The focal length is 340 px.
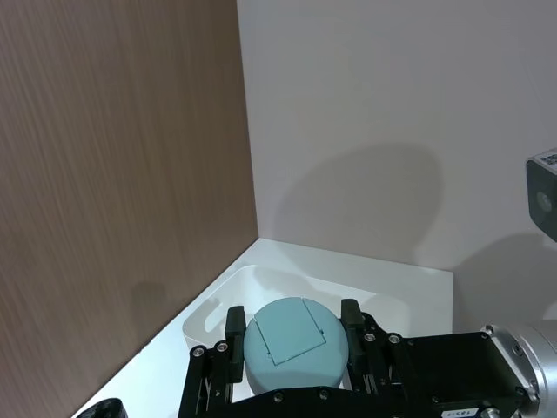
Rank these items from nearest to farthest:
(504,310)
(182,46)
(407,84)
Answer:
(182,46)
(407,84)
(504,310)

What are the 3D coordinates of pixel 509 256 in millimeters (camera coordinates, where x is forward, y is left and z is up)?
(708, -478, -110)

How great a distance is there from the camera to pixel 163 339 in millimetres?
639

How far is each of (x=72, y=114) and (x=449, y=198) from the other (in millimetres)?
689

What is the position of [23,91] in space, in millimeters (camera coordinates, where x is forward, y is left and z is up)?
(394, 297, 130)

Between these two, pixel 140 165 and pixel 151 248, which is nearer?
pixel 140 165

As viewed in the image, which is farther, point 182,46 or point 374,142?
point 374,142

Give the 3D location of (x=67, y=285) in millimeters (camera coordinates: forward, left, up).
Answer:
(474, 296, -113)

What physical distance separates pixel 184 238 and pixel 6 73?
1.297ft

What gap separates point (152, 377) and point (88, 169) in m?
0.347

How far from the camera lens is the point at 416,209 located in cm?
75.0

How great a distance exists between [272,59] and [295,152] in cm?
21.3

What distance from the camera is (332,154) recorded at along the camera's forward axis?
2.559ft

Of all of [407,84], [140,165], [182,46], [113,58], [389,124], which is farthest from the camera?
[389,124]

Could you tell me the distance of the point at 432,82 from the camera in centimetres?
63.7

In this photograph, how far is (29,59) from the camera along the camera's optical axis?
394mm

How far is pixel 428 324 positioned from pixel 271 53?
634 mm

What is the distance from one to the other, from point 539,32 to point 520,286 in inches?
19.41

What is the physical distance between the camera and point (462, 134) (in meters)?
0.652

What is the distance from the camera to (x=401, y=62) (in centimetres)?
64.4

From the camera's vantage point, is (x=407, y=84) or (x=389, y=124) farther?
(x=389, y=124)

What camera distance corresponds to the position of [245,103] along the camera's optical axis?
82.1 cm

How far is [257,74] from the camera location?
0.776 metres
